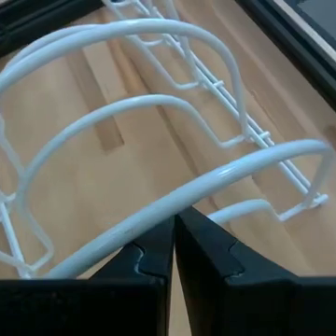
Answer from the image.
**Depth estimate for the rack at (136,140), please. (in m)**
0.293m.

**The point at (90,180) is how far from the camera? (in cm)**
28.4cm.

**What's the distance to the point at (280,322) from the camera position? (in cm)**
3.7cm.

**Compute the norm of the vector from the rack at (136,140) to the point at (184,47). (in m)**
0.116m.

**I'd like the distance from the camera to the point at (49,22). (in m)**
0.364m.

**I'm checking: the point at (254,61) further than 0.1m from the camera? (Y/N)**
Y.

